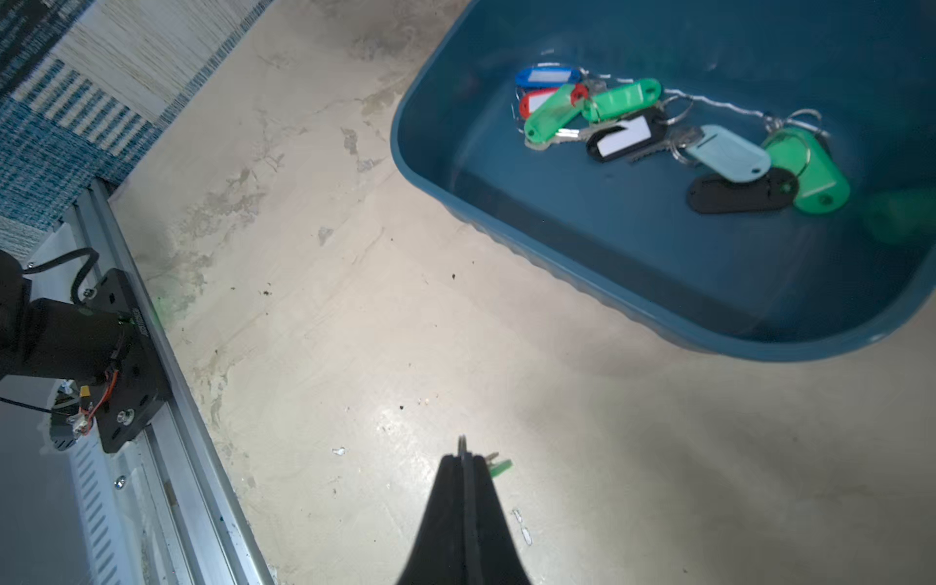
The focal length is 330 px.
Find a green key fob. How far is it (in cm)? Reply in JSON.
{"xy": [794, 149], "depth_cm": 17.9}
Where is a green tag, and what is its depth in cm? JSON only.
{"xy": [557, 110], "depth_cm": 24.0}
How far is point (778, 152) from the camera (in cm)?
18.2
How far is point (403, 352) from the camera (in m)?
0.23
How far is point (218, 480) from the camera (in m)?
0.25
